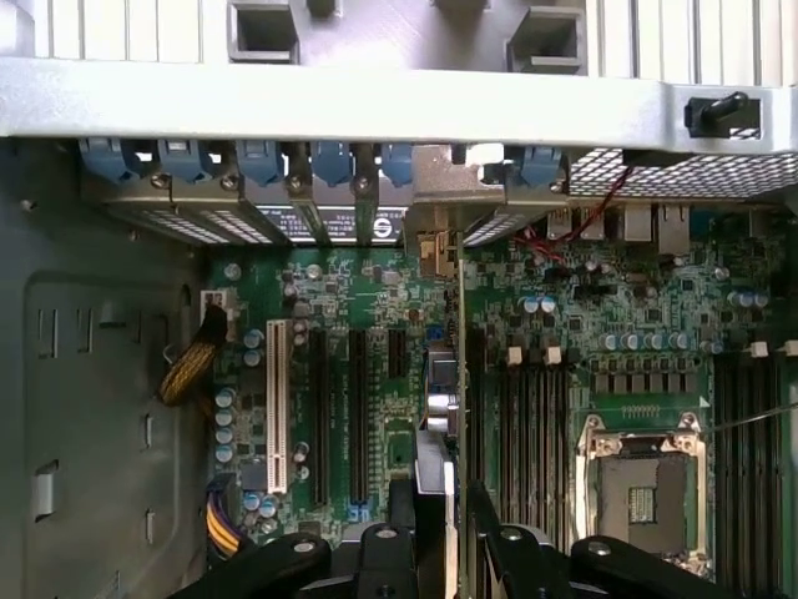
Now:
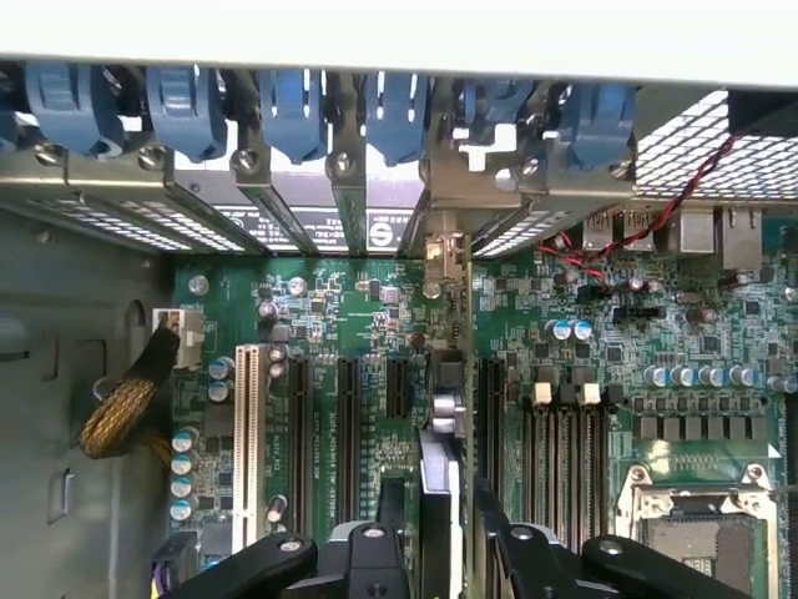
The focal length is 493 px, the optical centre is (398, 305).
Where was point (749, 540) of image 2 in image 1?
[683, 473]
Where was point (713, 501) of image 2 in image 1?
[655, 442]
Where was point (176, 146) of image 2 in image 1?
[248, 174]
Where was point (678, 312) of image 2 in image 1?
[627, 289]
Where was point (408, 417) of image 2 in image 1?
[406, 377]
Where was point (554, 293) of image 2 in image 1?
[525, 275]
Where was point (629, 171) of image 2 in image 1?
[563, 187]
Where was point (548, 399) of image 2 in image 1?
[519, 361]
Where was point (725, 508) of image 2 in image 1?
[664, 448]
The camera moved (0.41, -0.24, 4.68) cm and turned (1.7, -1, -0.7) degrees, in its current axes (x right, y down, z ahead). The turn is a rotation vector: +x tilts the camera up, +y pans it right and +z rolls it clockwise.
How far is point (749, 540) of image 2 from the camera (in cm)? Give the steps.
In image 1: (683, 473)
Lens distortion: small
Corrected for the turn = (683, 473) rotated by (-1.7, 1, 0.7) degrees = (696, 495)
Disparity in x = 696 − 749 = -53 px
Pixels from centre = 696 − 398 = 298 px
Depth = (focal length × move right − pixels from centre × move ahead) ÷ disparity = (493 × 0.41 − 298 × 4.68) ÷ (-53) = (202.13 − 1394.64) ÷ (-53) = -1192.51 ÷ (-53) = 22.5 cm
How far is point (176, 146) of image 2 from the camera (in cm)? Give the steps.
In image 1: (248, 174)
Lens distortion: small
Corrected for the turn = (248, 174) rotated by (-1.7, 1, 0.7) degrees = (260, 188)
Disparity in x = 260 − 176 = 84 px
Pixels from centre = 260 − 398 = -138 px
Depth = (focal length × move right − pixels from centre × move ahead) ÷ disparity = (493 × 0.41 − (-138) × 4.68) ÷ 84 = (202.13 − (-645.84)) ÷ 84 = 847.97 ÷ 84 = 10.1 cm
